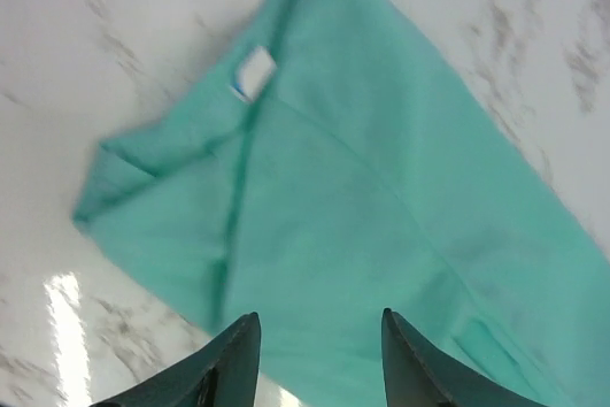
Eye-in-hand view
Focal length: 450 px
Prompt: Judging by the image, which way, down or up, should the small white label go to reach the teal cloth near (x=329, y=202)?
Response: down

Prompt: Fingers open to 0.042 m. Is the small white label too wide for them? (yes/no)
Response: No.

